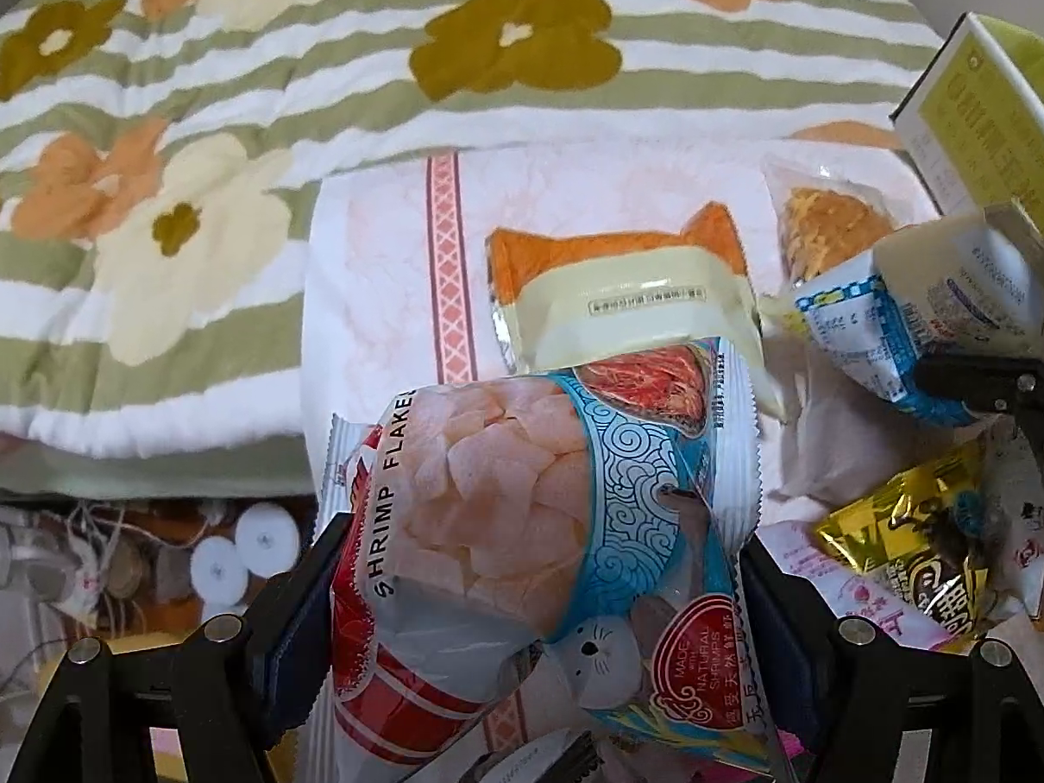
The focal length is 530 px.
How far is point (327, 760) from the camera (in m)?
0.076
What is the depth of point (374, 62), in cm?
52.3
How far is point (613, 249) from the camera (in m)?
0.200
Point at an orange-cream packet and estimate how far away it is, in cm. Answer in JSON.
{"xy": [619, 296], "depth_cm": 19.2}
